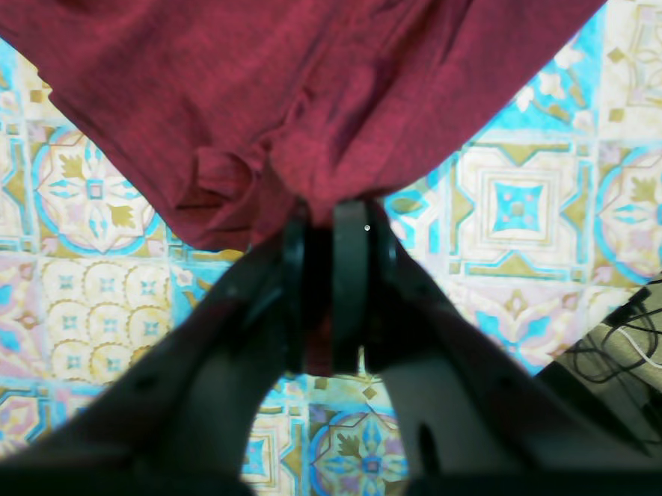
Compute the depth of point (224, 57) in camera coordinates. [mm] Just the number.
235

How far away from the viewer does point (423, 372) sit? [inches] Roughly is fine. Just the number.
3

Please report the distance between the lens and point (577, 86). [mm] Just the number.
235

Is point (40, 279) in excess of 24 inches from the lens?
nope

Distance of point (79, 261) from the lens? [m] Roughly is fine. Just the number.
0.27

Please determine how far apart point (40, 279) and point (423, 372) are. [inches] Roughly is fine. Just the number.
11

